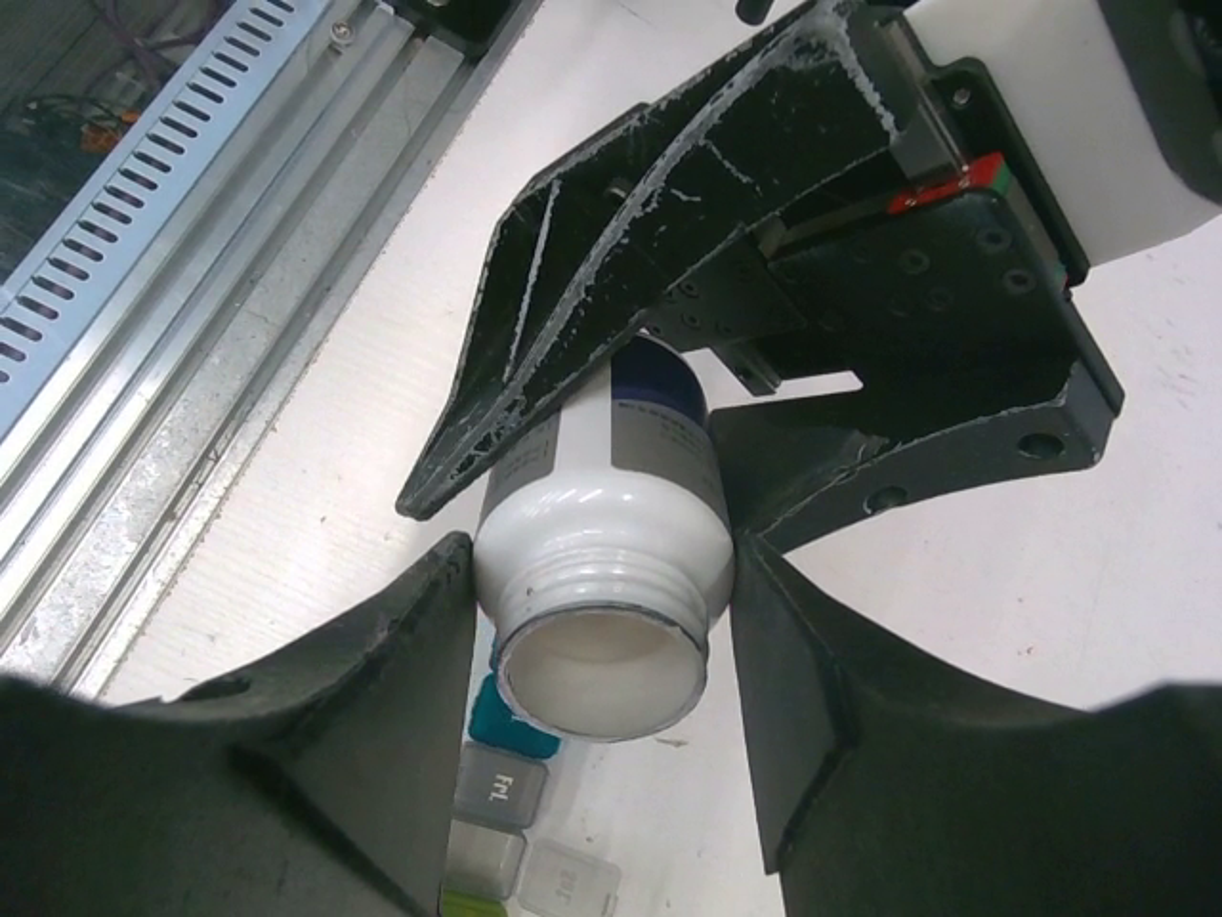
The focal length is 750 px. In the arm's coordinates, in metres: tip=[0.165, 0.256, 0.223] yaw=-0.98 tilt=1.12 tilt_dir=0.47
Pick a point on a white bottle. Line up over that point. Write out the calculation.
White bottle: at (604, 545)
Going straight down, the gripper lands at: (606, 551)
Offset right in the picture ≈ -0.006 m
Offset up in the picture ≈ -0.002 m
Picture right, in the arm's axes = (cos(yaw), sin(yaw)) = (cos(-0.98), sin(-0.98)) = (0.557, -0.830)
Picture up, in the arm's axes = (-sin(yaw), cos(yaw)) = (0.830, 0.557)
Move = offset right · picture right + offset up · picture up = -0.006 · (0.557, -0.830) + (-0.002) · (0.830, 0.557) = (-0.005, 0.004) m
New position = tip + move = (0.165, 0.256) + (-0.005, 0.004) = (0.160, 0.260) m
Length of the move = √((-0.005)² + 0.004²) = 0.006 m
Already lined up (within 0.02 m)? 0.006 < 0.02, so yes
